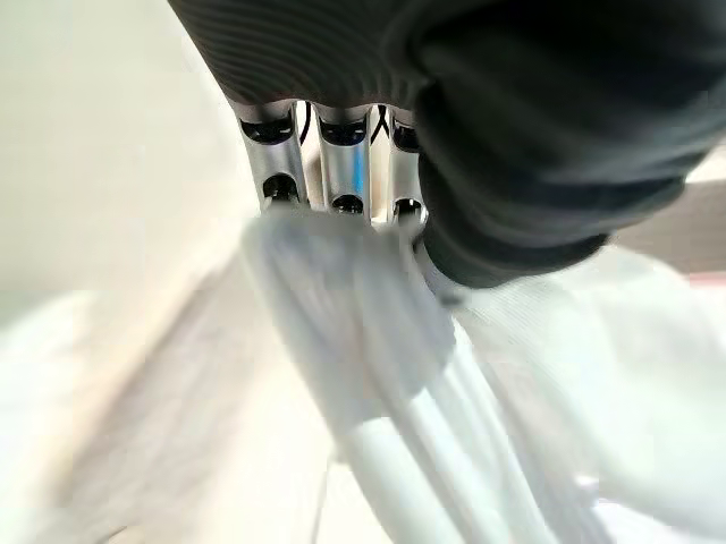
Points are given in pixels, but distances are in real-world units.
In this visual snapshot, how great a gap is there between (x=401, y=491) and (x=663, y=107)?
81 millimetres

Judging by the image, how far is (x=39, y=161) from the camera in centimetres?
27.0

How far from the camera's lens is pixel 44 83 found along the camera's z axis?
0.888 feet

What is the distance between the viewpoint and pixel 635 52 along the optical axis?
3.6 cm

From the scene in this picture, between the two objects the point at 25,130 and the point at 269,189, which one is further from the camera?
the point at 25,130

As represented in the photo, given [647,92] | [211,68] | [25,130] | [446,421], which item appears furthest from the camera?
[25,130]

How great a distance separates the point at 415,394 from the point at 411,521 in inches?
1.07

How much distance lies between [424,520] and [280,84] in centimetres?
9.4

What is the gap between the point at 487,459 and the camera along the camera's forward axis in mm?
87

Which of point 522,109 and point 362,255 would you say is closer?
point 522,109

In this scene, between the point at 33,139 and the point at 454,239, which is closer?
the point at 454,239

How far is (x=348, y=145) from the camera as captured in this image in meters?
0.102

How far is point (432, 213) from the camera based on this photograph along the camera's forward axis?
6.8 centimetres

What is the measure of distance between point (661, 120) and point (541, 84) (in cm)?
1.4

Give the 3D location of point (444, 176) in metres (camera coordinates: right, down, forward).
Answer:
(0.012, -0.019, 0.059)

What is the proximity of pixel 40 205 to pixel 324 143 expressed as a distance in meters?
0.296

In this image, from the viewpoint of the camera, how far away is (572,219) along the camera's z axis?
5.4cm

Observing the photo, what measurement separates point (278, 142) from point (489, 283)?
6.7 cm

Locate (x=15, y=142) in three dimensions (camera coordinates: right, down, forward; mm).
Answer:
(-259, -110, 254)

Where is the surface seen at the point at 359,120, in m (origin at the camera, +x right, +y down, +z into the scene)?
(-0.003, -0.046, 0.095)

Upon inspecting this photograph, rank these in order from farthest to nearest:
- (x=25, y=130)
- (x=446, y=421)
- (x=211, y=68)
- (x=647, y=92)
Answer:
(x=25, y=130) > (x=446, y=421) > (x=211, y=68) > (x=647, y=92)

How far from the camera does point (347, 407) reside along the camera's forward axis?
82 millimetres

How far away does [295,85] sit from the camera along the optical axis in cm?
6.0
